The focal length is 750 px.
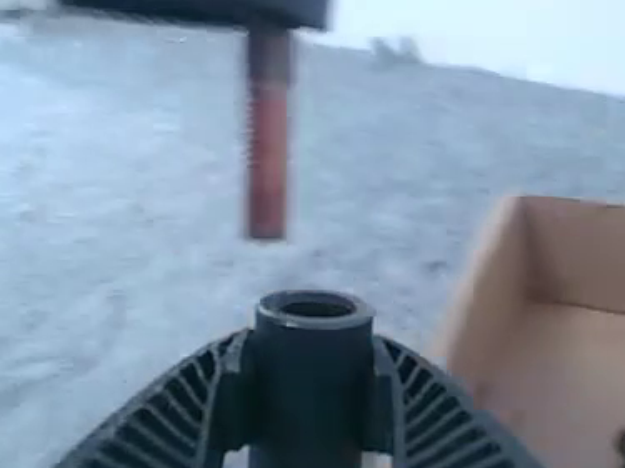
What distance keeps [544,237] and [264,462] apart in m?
0.140

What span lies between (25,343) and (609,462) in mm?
180

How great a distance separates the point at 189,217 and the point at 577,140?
0.589 ft

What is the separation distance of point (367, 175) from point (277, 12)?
22.7 cm

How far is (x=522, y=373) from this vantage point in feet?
0.720

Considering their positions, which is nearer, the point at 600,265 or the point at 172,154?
the point at 600,265

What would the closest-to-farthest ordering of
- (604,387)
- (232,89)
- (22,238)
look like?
(604,387), (22,238), (232,89)

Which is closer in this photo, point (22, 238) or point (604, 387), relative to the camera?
point (604, 387)

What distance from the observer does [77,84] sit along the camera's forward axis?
0.465m

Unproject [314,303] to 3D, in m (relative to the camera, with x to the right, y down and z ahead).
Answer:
(0.000, 0.012, 0.134)

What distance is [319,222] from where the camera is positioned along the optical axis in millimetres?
300

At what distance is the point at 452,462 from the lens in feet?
0.309

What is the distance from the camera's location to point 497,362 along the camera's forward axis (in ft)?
0.726

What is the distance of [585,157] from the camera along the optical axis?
0.328 meters

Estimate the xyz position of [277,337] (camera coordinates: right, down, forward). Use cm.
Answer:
(-0.5, 1.6, 11.7)

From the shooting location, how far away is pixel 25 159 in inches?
14.90

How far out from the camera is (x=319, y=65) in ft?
1.496

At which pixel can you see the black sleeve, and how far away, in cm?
(307,405), 11.7 cm
